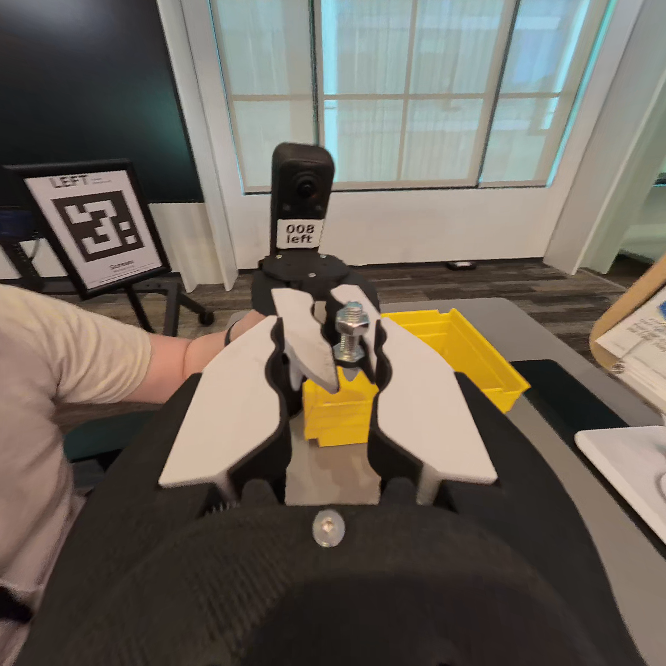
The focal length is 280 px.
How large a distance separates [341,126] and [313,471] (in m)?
2.846

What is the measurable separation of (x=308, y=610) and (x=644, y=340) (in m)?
0.457

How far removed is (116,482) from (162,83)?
1480mm

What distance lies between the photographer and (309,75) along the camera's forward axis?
7.300 ft

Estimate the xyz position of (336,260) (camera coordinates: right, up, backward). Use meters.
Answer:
(0.004, 0.065, -0.250)

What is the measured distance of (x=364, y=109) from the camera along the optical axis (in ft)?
7.774

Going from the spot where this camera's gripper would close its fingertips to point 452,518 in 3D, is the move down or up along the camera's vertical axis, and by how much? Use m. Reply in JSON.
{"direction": "down", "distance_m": 0.040}

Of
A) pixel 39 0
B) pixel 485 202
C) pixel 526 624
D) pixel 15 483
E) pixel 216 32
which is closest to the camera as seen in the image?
pixel 526 624

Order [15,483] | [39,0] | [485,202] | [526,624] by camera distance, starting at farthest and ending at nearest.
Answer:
[485,202] > [39,0] > [15,483] > [526,624]

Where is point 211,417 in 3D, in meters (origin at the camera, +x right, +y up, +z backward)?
(-0.033, -0.023, -0.077)

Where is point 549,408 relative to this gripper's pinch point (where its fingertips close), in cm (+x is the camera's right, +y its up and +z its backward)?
(35.6, -13.0, -31.2)

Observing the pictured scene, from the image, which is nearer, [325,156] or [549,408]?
[325,156]

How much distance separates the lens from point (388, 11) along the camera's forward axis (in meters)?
2.071

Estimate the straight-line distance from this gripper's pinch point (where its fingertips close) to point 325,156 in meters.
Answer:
0.128

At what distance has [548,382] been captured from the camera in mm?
507

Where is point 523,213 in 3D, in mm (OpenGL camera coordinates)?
(1942, 1218, -2847)

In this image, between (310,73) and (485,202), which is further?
(485,202)

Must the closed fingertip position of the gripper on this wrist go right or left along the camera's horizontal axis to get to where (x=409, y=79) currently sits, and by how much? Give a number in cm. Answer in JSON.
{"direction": "right", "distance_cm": 62.3}

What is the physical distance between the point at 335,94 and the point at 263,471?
2.995 metres

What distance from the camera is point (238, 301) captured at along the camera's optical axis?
95.67 inches

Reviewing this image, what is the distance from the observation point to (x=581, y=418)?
0.440 metres

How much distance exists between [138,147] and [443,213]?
2561 millimetres

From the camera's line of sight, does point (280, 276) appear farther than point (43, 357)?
No

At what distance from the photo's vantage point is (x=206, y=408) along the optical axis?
79mm

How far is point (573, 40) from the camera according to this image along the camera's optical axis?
7.284 ft

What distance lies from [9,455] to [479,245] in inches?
137.00

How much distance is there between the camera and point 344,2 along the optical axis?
2.026 meters
